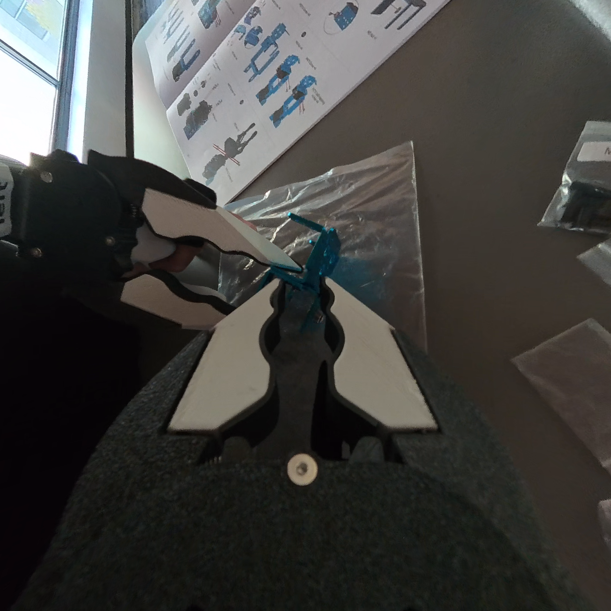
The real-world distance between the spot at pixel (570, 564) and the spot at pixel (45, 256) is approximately 0.306 m.
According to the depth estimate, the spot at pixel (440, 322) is 0.154 m from the camera.
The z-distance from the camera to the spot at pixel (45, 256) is 0.151 m.
